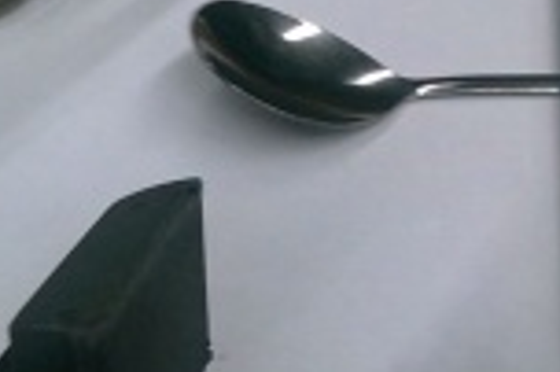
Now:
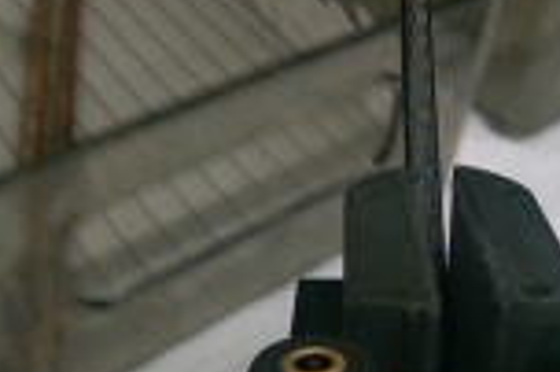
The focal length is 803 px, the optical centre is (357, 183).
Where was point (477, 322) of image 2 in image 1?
on the gripper
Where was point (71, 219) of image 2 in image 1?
out of view
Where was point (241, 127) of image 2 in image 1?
out of view
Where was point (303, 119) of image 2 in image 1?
out of view
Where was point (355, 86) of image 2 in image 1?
out of view
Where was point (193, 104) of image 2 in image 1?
out of view
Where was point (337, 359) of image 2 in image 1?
on the gripper
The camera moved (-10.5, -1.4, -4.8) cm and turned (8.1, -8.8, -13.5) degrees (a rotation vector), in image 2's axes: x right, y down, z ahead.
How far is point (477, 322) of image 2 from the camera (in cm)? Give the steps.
In image 1: it moves with the camera, so can't triangulate
Depth by eye ≈ 8.4 cm
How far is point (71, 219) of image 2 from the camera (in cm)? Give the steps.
In image 1: out of view, so can't triangulate
Depth by eye ≈ 14.1 cm
